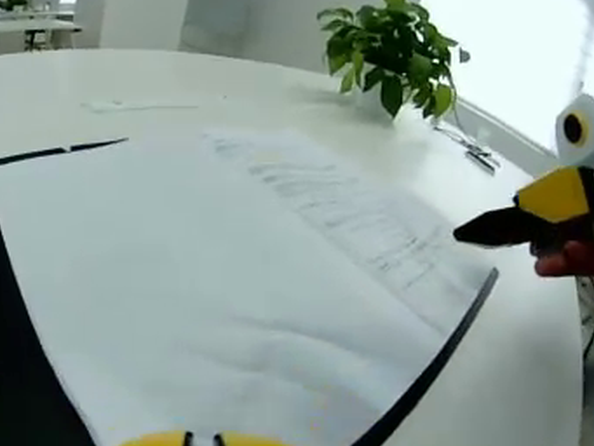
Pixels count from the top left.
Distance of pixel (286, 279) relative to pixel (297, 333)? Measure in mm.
Roughly 40 mm.

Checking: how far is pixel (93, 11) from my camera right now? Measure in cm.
Roughly 214.8 cm.

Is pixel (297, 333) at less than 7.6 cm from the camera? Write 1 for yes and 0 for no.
0

